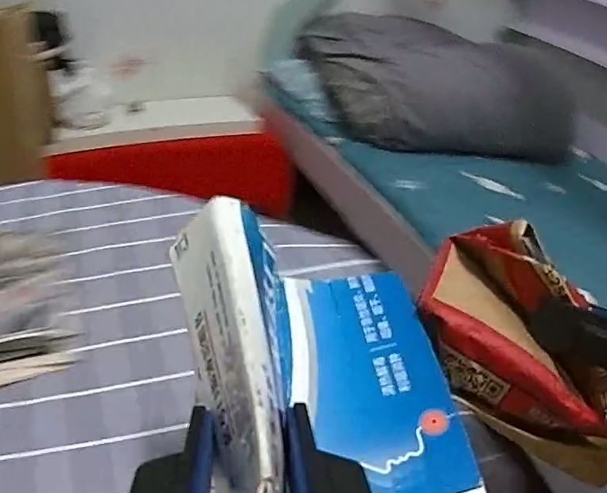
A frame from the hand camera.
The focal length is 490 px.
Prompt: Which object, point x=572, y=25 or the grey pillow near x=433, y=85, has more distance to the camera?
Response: point x=572, y=25

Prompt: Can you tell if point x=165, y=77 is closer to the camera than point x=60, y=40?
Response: No.

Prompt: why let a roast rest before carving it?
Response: Resting lets the juices settle so less runs out when you cut it.

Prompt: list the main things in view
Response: blue and white boxes, torn red package, pillow, bed, striped cloth, stack of papers

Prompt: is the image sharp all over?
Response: No, it's blurry in places, especially toward the edges and background.

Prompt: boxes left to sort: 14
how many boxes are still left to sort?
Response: 14 boxes

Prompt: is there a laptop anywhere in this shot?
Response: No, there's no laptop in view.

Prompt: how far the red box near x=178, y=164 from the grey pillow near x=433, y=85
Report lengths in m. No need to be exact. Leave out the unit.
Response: 0.8

